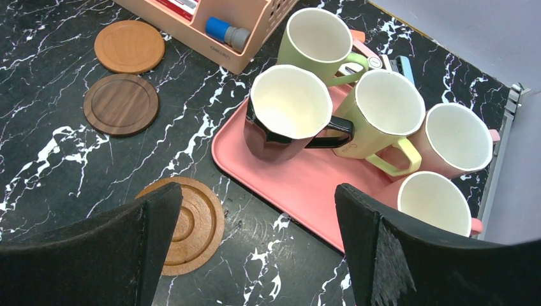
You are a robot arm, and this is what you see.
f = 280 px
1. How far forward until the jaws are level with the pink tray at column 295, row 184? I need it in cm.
~12.0 centimetres
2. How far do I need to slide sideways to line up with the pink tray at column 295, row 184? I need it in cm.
4.2 centimetres to the right
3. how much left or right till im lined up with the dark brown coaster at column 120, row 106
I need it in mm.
180 millimetres to the left
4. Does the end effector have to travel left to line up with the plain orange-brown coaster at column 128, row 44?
yes
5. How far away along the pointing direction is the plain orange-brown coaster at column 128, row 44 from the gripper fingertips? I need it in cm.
~28.5 centimetres
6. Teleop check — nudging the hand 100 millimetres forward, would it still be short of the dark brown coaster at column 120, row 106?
yes
